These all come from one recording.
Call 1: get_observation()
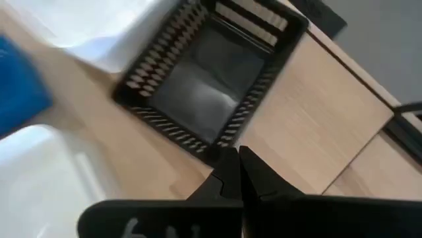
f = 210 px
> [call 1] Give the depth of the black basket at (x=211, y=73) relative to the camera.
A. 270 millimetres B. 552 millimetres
A. 270 millimetres
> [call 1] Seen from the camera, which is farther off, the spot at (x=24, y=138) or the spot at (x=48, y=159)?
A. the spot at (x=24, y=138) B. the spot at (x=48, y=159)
B. the spot at (x=48, y=159)
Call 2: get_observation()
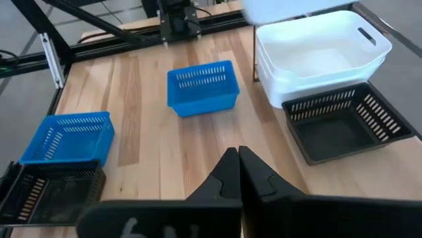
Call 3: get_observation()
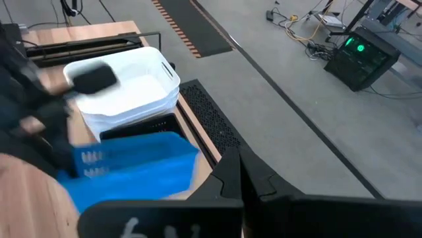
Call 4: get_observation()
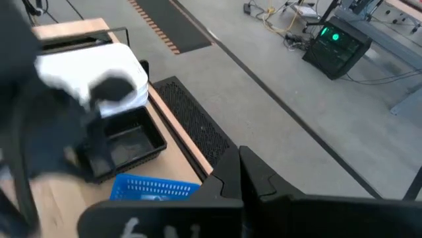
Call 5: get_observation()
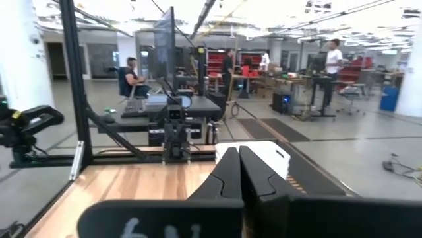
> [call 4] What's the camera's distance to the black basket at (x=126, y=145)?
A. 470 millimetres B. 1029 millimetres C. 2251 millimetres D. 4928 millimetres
A. 470 millimetres
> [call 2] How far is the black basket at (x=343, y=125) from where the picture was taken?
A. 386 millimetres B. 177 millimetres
A. 386 millimetres
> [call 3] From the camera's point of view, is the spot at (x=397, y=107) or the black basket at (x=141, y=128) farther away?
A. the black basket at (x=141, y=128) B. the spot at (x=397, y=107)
B. the spot at (x=397, y=107)
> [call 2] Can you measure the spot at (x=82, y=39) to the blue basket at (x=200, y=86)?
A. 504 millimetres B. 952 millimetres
A. 504 millimetres
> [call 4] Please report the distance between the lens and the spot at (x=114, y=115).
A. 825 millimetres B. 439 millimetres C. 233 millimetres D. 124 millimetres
B. 439 millimetres
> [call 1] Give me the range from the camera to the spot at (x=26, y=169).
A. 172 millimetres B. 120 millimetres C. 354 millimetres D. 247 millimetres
D. 247 millimetres
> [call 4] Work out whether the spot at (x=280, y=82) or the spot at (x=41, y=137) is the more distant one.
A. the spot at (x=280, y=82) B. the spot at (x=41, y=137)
A. the spot at (x=280, y=82)
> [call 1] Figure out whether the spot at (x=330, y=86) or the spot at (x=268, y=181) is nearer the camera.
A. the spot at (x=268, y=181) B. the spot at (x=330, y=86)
A. the spot at (x=268, y=181)
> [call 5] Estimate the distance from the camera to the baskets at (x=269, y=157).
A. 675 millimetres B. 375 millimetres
A. 675 millimetres
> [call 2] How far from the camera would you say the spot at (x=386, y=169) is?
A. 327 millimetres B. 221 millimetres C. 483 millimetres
A. 327 millimetres
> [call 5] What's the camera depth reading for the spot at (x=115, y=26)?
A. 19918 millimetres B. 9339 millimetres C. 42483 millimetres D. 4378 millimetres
D. 4378 millimetres
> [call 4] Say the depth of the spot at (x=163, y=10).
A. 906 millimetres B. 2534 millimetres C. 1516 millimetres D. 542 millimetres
B. 2534 millimetres
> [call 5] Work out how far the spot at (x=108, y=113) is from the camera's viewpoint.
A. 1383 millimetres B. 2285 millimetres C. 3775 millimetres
A. 1383 millimetres
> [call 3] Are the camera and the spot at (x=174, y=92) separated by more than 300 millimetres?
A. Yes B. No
A. Yes
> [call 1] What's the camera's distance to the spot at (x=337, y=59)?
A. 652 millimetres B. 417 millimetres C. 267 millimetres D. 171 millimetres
C. 267 millimetres
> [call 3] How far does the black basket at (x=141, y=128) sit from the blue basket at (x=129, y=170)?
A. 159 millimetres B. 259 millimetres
B. 259 millimetres
